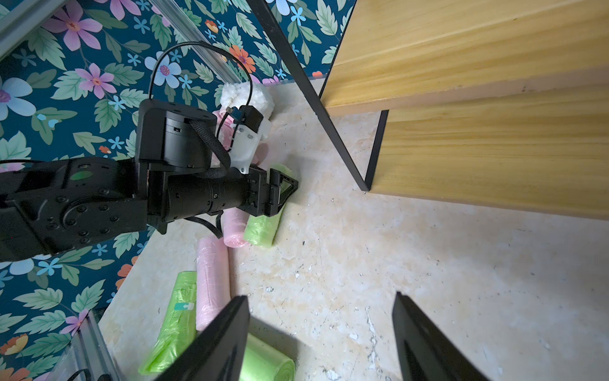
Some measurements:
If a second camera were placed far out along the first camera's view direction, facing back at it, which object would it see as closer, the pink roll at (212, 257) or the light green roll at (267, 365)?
the pink roll
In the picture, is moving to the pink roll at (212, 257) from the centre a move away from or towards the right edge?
away from
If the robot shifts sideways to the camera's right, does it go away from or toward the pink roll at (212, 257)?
away from
